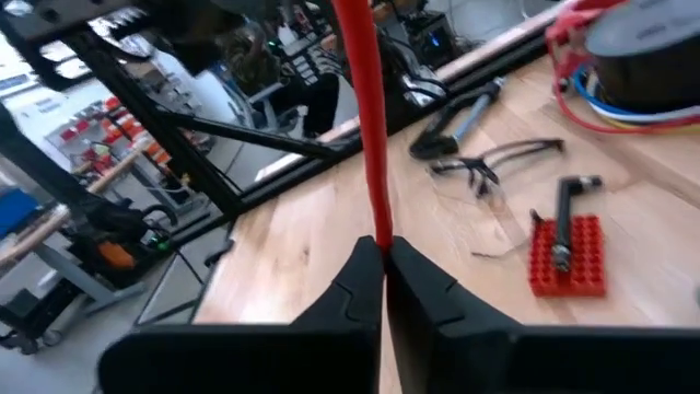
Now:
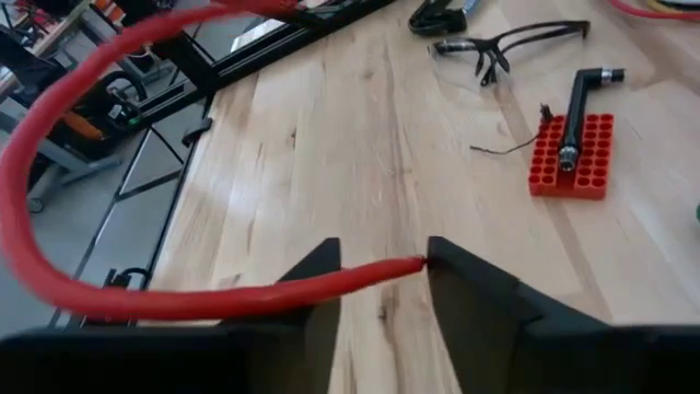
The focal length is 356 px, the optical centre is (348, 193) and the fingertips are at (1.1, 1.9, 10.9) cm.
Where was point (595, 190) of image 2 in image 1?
[594, 287]
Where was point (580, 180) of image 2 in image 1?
[577, 277]
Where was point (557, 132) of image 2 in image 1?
[549, 235]
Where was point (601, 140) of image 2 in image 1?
[590, 239]
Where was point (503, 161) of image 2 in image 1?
[503, 264]
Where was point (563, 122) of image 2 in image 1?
[554, 225]
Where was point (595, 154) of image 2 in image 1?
[587, 253]
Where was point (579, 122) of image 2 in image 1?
[567, 224]
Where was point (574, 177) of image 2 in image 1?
[571, 276]
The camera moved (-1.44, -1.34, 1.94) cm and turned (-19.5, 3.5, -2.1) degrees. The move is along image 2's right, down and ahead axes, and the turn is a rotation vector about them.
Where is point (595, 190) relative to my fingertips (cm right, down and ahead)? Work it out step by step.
In image 1: (594, 287)
Lens distortion: small
Corrected for the turn = (594, 287) rotated by (19.5, -3.5, 2.1) degrees = (555, 170)
Parallax in x = 555 - 595 = -40 px
Pixels from centre = 555 - 348 = 207 px
Depth = (focal length · move right - pixels from centre · move ahead) / parallax = (356 · (-1.44) - 207 · 1.94) / (-40) = (-512.64 - 401.58) / (-40) = -914.22 / (-40) = 22.9 cm
Right of the camera ≈ 16.1 cm
Down from the camera ≈ -0.2 cm
Offset = (right, down, depth) - fingertips = (16.1, -0.2, 22.9) - (1.1, 1.9, 10.9) = (15.0, -2.1, 12.0) cm
Between the fingers? no
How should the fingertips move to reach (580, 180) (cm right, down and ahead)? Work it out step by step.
In image 1: (577, 277)
Lens distortion: small
Corrected for the turn = (577, 277) rotated by (19.5, -3.5, 2.1) degrees = (541, 161)
Parallax in x = 541 - 580 = -39 px
Pixels from centre = 541 - 348 = 193 px
Depth = (focal length · move right - pixels from centre · move ahead) / parallax = (356 · (-1.44) - 193 · 1.94) / (-39) = (-512.64 - 374.42) / (-39) = -887.06 / (-39) = 22.7 cm
Right of the camera ≈ 15.0 cm
Down from the camera ≈ -0.9 cm
Offset = (right, down, depth) - fingertips = (15.0, -0.9, 22.7) - (1.1, 1.9, 10.9) = (13.9, -2.8, 11.8) cm
Between the fingers? no
